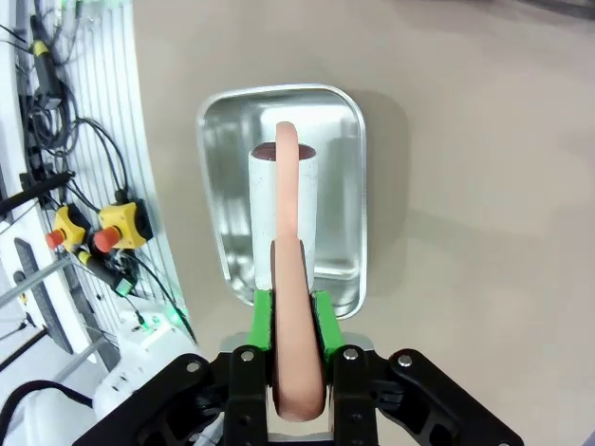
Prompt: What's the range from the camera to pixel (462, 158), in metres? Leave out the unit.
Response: 0.244

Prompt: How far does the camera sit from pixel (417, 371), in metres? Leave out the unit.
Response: 0.095

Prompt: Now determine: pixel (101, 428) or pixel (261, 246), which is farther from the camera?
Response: pixel (261, 246)

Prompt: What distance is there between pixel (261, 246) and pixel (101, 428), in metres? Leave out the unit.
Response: 0.149

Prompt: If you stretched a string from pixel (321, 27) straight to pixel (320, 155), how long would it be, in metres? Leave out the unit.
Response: 0.107

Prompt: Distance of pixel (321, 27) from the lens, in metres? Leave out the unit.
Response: 0.241

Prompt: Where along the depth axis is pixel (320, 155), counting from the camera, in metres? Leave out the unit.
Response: 0.286

